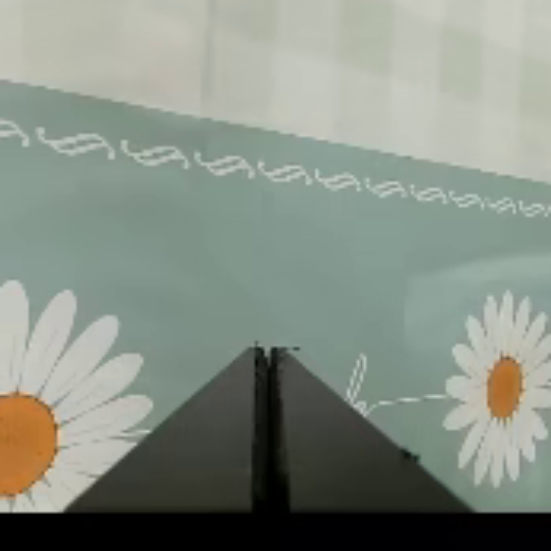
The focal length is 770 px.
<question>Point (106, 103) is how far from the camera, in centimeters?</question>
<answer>29.7</answer>
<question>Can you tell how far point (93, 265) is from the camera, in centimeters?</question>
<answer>29.7</answer>
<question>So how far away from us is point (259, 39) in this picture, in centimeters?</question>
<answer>34.3</answer>
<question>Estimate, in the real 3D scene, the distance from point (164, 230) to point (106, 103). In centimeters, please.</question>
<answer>5.6</answer>
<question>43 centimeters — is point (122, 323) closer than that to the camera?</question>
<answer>yes</answer>
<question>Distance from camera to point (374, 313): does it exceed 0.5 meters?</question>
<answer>no</answer>
